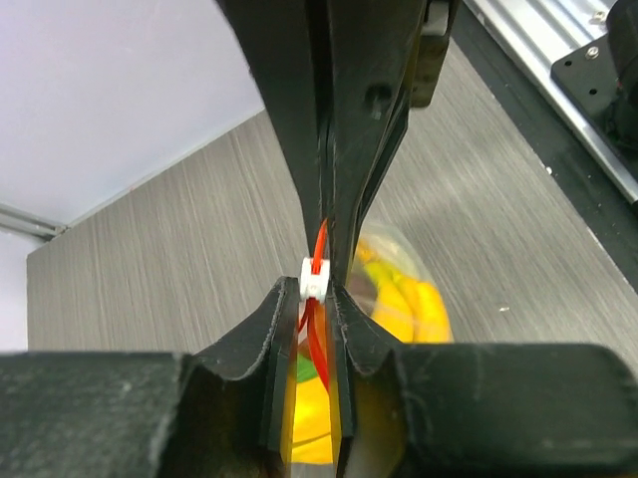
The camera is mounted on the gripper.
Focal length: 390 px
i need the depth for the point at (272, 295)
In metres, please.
0.127 m.
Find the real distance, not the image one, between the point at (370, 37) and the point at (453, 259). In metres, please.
0.312 m.
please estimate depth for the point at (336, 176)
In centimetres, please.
12.9 cm.
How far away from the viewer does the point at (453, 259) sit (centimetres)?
37.8 cm.
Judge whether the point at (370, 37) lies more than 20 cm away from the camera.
No.
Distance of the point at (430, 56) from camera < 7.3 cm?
No.
